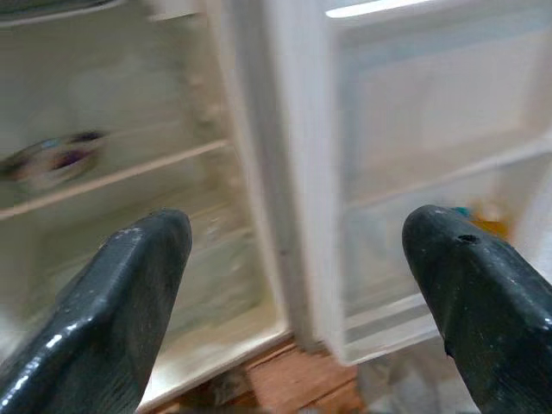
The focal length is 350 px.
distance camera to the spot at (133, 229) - 0.079 metres
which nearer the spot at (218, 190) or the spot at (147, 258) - The spot at (147, 258)
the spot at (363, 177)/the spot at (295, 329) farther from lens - The spot at (295, 329)
